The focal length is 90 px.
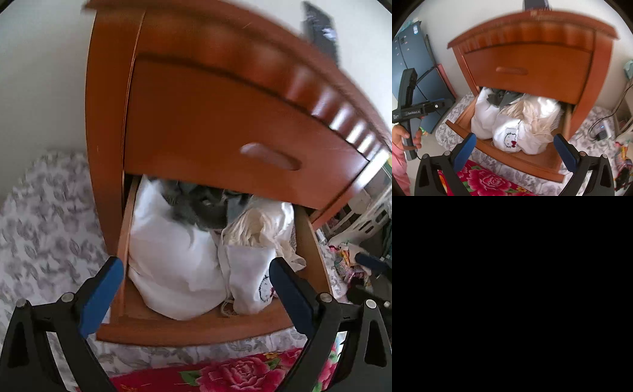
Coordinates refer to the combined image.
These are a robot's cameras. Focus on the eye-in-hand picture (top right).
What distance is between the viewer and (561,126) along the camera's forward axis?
275 mm

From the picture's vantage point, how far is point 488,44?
190 mm

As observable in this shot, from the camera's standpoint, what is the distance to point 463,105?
0.694m

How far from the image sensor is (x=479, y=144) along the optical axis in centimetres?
18.8

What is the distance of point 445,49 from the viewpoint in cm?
74.4

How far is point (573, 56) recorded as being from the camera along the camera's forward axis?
13.1cm

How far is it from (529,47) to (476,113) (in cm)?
28.1

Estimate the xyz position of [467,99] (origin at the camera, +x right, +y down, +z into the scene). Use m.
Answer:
(-0.419, -0.058, 0.752)

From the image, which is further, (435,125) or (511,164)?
(435,125)

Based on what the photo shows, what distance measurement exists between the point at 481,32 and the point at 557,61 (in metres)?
0.187

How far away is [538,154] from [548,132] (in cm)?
7.1

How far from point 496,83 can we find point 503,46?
0.131 metres

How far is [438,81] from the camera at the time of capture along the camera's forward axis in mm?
1063

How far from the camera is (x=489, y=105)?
32.3 cm

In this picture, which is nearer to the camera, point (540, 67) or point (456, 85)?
point (540, 67)

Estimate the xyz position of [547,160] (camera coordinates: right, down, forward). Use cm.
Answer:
(9.3, 15.6, 21.5)

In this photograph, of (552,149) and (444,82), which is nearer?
(552,149)
